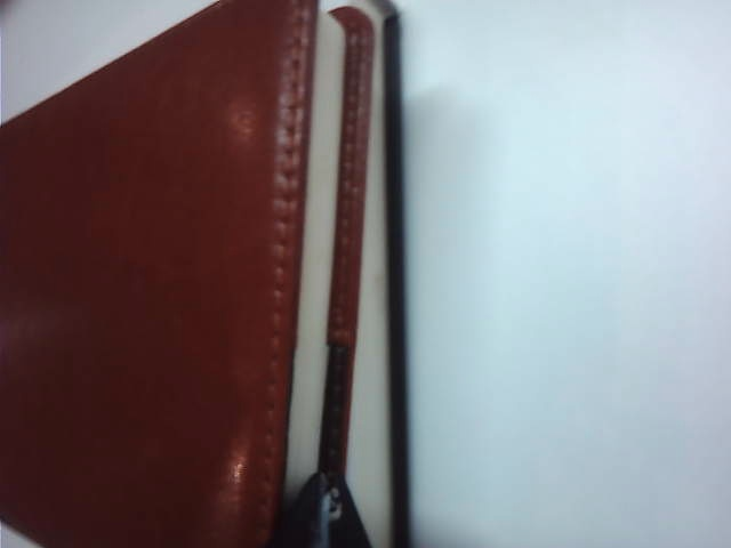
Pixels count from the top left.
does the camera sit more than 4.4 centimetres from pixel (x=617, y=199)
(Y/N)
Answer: Y
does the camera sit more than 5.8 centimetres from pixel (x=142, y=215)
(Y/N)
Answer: Y
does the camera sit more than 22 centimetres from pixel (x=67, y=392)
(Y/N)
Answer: N
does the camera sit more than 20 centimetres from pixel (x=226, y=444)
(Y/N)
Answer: N
